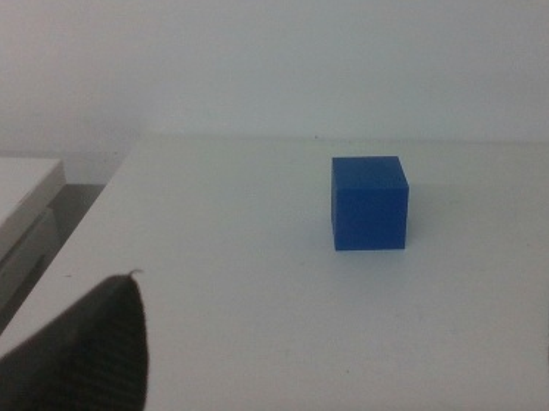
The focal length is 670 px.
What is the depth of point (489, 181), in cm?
56.2
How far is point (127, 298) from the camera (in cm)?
11.0
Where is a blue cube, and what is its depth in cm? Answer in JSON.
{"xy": [370, 201], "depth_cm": 44.3}
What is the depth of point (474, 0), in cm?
57.8
